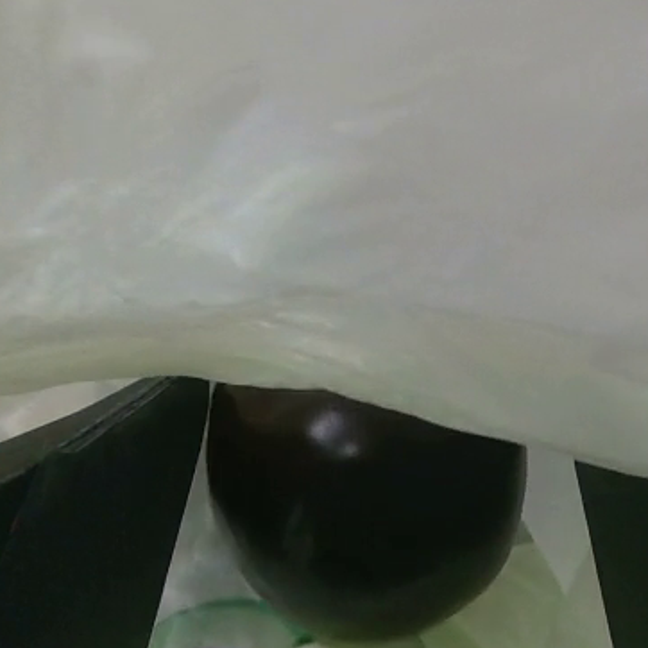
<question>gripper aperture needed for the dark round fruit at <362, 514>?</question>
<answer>2.3 inches.</answer>
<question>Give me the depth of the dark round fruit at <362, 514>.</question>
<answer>4.8 inches.</answer>
